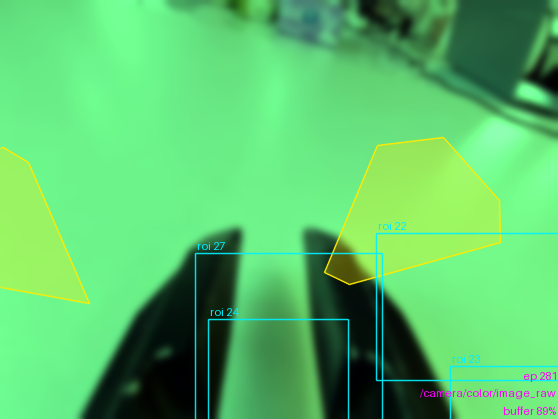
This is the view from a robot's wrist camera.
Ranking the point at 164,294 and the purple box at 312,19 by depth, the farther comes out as the purple box at 312,19.
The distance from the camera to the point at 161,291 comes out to 0.064 m.
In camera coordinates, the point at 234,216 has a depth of 0.135 m.
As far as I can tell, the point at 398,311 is 0.062 m from the camera.
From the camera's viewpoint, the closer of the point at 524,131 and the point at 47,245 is the point at 47,245.
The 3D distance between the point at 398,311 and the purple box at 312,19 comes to 0.588 m.
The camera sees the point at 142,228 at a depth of 0.122 m.
